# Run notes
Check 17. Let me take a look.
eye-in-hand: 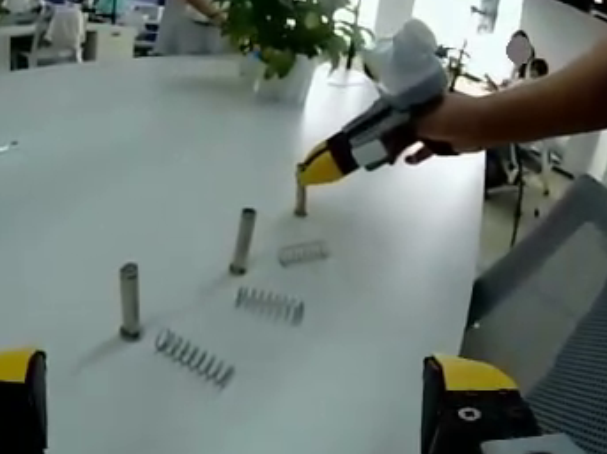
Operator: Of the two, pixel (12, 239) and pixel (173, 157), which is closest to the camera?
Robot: Should be pixel (12, 239).
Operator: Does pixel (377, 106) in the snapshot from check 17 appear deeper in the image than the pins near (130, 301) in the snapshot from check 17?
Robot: Yes.
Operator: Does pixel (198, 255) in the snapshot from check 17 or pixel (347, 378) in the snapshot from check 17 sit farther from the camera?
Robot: I think pixel (198, 255) in the snapshot from check 17.
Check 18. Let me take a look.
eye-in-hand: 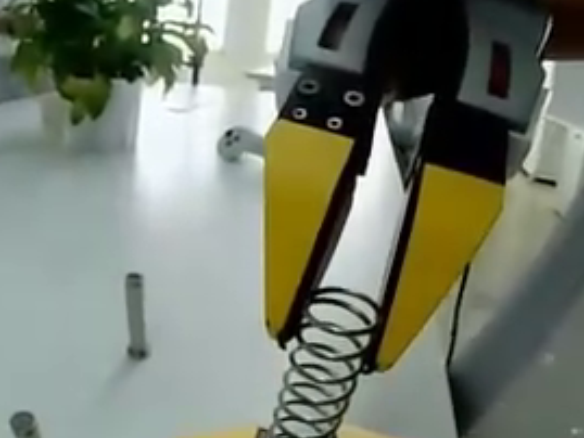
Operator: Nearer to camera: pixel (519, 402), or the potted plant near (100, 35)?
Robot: Pixel (519, 402) is nearer the lens.
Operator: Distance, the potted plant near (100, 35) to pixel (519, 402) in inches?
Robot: About 28.8 inches apart.
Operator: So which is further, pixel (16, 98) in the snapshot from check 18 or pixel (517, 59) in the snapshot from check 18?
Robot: Pixel (16, 98) in the snapshot from check 18 sits farther back.
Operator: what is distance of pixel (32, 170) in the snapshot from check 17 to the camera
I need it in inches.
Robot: Depth: 14.2 inches.
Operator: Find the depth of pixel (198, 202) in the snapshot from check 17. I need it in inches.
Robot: Roughly 15.5 inches from the viewpoint.
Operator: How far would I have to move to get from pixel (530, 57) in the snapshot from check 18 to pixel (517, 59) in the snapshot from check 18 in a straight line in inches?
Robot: They're about 0.2 inches apart.
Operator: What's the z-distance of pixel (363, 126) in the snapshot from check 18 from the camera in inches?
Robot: Roughly 4.3 inches.
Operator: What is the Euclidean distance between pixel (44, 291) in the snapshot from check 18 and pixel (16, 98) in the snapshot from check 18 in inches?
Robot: Around 49.3 inches.
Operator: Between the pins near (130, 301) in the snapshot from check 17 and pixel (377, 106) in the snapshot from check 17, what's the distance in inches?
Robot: It comes to 12.3 inches.
